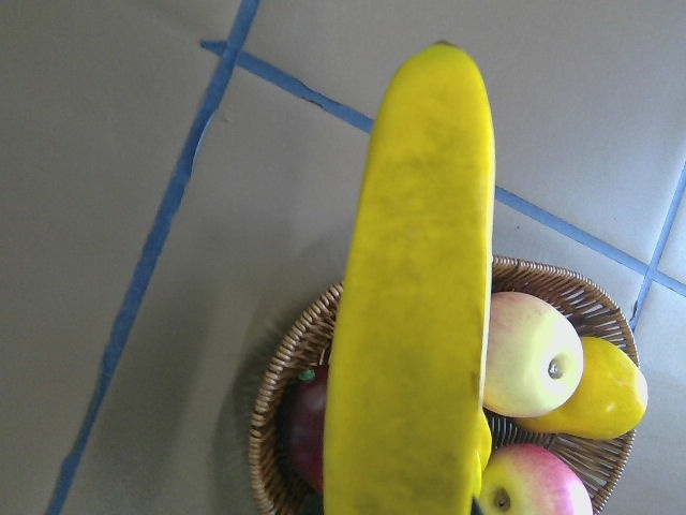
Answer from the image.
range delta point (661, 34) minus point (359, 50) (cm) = 9.7
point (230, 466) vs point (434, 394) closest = point (434, 394)
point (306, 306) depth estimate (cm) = 33.0
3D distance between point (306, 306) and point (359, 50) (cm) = 17.2
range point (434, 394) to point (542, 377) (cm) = 23.0
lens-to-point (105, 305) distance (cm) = 28.7
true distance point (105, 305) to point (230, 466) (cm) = 13.1
